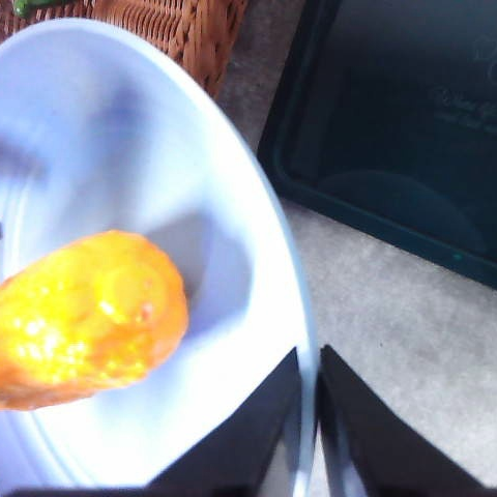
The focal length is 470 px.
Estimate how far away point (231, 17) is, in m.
0.26
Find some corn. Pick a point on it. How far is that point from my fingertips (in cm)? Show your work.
Where the fingertips would meet: pixel (313, 359), depth ≈ 12.3 cm
Corn: pixel (74, 321), depth ≈ 11.3 cm
Forward = object depth - fingertip depth = 11.3 - 12.3 = -1.0 cm
Right of the fingertips ≈ -5.7 cm
Down from the fingertips ≈ -1.2 cm
Distance = sqrt(forward^2 + right^2 + down^2) = sqrt((-1.0)^2 + (-5.7)^2 + (-1.2)^2) = 5.9 cm
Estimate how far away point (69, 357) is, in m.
0.11
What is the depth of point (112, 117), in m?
0.15
